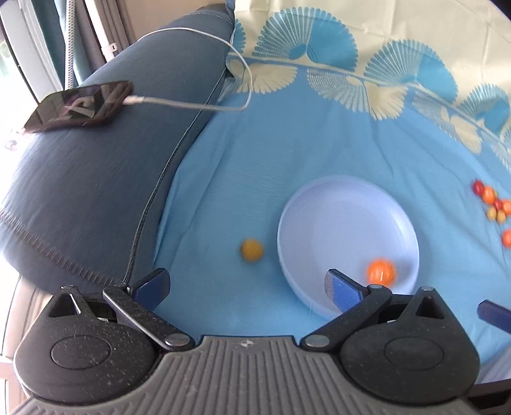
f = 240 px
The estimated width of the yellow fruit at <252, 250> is 0.03 meters.
